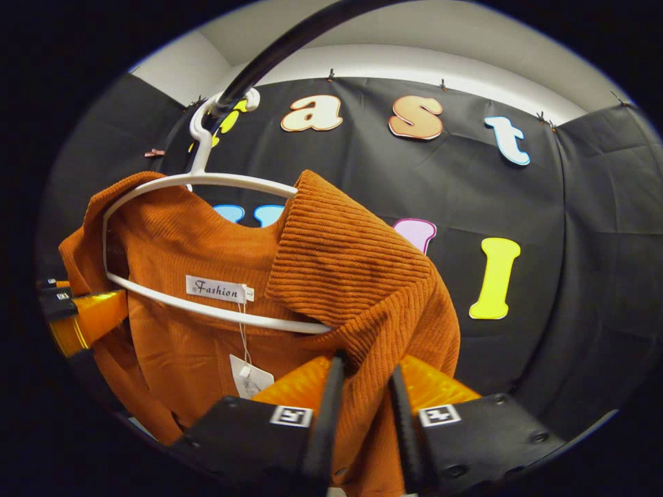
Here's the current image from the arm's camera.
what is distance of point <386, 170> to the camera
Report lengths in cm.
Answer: 63.7
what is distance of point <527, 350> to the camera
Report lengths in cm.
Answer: 49.9
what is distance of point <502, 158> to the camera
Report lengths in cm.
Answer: 56.6
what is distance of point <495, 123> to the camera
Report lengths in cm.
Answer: 57.3
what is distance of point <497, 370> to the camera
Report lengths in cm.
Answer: 51.5
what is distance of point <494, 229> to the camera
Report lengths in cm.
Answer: 56.0
